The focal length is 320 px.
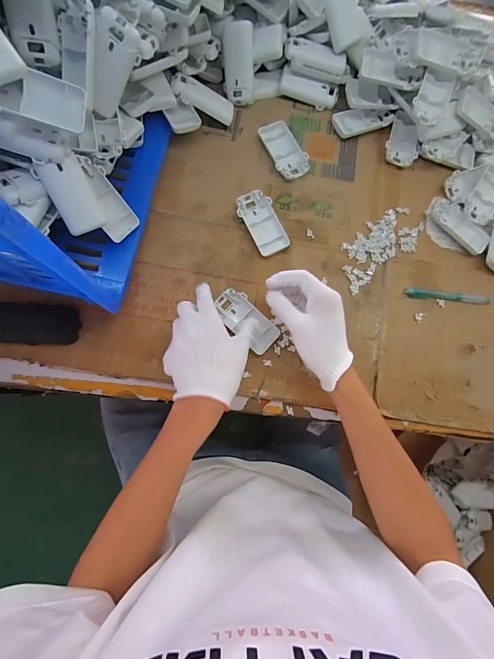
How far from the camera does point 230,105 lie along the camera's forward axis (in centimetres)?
48.2

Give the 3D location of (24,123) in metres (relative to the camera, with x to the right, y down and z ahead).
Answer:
(-0.216, -0.200, 0.312)

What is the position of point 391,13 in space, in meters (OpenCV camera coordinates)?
(0.203, -0.445, 0.454)

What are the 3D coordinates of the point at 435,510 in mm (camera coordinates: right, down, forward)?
(206, 198, 351)

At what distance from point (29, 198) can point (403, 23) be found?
0.553 metres

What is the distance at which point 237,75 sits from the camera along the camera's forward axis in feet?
1.560

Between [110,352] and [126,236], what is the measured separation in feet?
0.499

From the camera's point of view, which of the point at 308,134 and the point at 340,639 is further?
the point at 308,134

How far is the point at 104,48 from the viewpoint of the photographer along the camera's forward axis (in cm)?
33.3

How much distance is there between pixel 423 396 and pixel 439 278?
176 millimetres

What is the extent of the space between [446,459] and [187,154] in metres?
0.838

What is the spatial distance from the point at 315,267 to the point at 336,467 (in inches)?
14.20

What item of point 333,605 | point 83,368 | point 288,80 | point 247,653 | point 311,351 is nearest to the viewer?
point 247,653

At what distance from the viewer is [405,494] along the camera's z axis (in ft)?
1.158

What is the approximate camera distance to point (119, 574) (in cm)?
31.7

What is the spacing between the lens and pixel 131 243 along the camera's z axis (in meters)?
0.422

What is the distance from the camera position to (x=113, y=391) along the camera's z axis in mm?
424

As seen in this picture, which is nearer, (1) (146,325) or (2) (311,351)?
(2) (311,351)

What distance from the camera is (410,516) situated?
0.351 m

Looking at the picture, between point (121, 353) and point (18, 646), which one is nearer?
point (18, 646)

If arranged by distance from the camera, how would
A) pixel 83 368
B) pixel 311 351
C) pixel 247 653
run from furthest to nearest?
1. pixel 83 368
2. pixel 311 351
3. pixel 247 653

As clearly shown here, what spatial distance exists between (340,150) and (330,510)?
0.533 meters

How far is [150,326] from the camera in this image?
1.444 feet
